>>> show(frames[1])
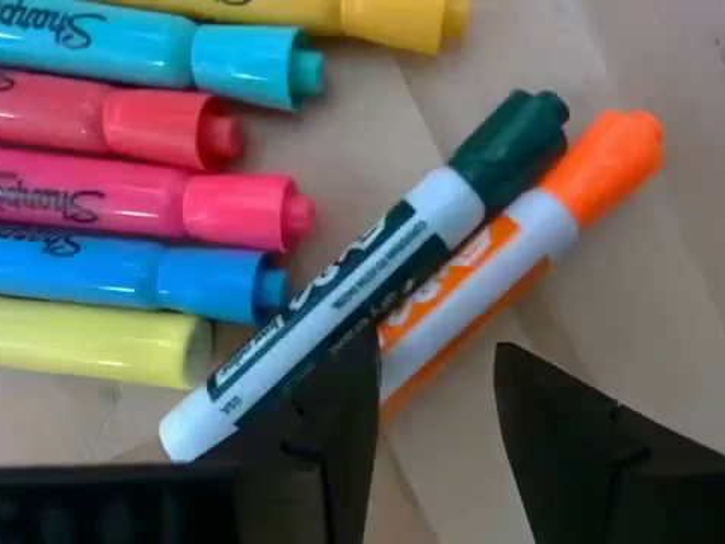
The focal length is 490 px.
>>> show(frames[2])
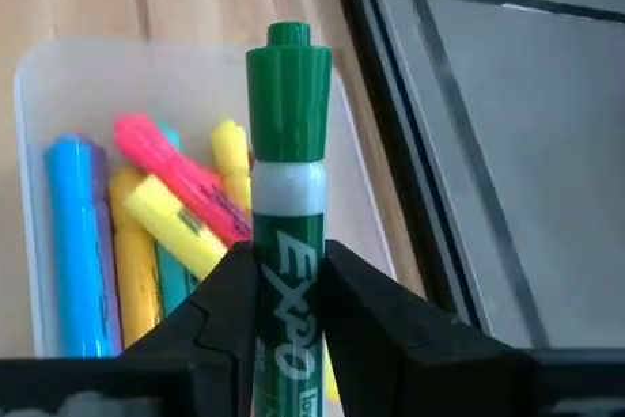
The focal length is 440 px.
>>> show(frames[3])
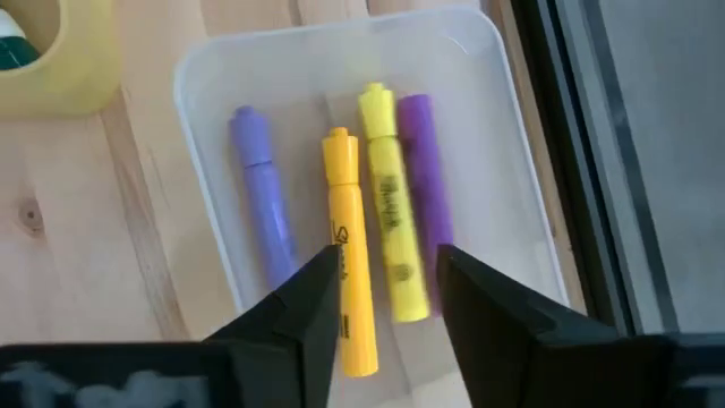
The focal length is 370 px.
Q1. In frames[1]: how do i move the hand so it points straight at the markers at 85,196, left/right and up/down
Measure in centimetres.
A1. Roughly 8 cm left and 3 cm up.

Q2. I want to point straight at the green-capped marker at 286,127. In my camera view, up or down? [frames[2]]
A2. Up, in its own frame.

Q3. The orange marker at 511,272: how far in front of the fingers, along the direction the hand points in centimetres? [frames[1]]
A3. Approximately 1 cm.

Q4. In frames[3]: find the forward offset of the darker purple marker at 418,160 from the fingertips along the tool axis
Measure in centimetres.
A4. Around 10 cm to go.

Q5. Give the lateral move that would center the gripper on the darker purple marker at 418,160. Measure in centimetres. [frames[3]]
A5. About 2 cm right, I think.

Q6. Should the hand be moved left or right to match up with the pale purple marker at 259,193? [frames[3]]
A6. I'd say left.

